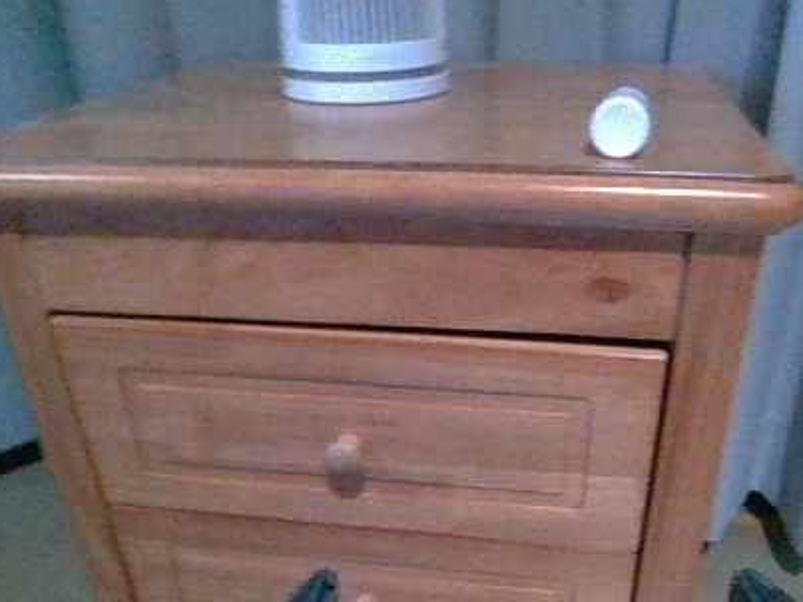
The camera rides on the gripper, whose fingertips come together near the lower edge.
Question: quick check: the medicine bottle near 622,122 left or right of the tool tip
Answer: Right, no doubt.

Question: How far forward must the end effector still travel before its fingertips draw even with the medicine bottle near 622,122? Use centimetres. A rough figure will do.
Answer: Approx. 36 cm.

